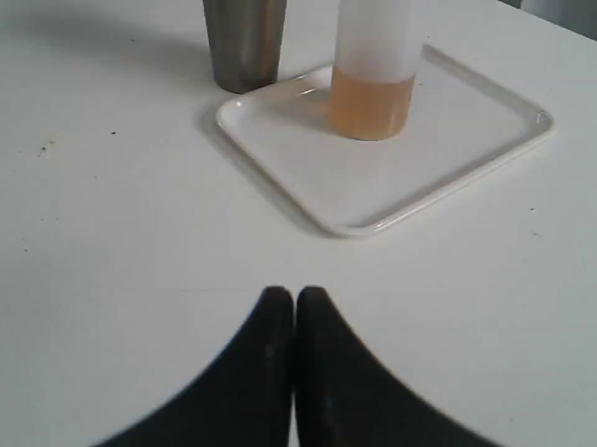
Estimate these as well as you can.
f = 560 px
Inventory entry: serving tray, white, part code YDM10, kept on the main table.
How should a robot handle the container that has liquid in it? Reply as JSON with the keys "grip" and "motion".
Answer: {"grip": "hold it gently but firmly around its sides", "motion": "keep it upright and move slowly to avoid spilling"}
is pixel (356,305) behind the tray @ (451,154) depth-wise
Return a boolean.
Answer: False
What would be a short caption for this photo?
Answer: Gripper facing a tabletop tray
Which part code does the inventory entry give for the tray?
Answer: The part code given for the tray is YDM10.
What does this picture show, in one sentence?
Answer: A dark gripper points across a pale tabletop towards a white tray holding a translucent container of amber liquid, with a metallic cylindrical object beside it.
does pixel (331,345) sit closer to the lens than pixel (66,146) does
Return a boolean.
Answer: True
